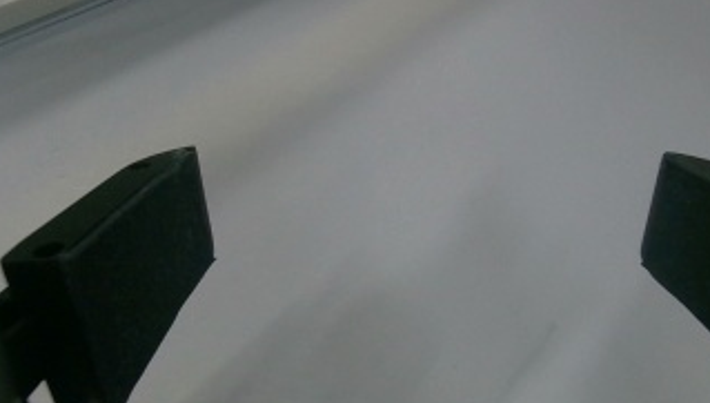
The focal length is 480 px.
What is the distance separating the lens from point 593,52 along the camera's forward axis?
0.199 meters

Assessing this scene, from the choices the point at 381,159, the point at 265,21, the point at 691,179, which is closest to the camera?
the point at 691,179

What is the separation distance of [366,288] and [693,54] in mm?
183

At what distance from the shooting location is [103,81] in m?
0.182

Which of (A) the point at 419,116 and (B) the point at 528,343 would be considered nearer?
(B) the point at 528,343

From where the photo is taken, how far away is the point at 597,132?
0.576ft

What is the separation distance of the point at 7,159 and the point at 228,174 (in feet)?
0.229

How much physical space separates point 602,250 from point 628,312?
21mm

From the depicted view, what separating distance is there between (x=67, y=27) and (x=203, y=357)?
0.480 feet

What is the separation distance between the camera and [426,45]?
0.198 meters

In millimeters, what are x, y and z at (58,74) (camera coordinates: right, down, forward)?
(-108, -47, 183)

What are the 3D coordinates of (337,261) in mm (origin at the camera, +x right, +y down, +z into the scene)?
(-5, 18, 146)

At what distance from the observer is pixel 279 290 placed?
141 mm

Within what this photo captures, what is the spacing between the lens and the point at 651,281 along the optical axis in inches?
5.69

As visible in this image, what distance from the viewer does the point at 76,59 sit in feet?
0.614

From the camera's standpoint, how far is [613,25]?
0.209 meters

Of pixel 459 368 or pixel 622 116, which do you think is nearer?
pixel 459 368

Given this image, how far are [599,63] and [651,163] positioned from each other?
5.2 cm

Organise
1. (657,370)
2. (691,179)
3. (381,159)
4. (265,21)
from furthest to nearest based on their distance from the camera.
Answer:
(265,21)
(381,159)
(657,370)
(691,179)

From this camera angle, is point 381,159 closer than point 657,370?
No

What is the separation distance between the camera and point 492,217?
15.6cm

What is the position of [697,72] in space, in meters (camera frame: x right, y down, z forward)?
(0.149, -0.056, 0.195)

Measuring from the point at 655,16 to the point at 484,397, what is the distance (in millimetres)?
196
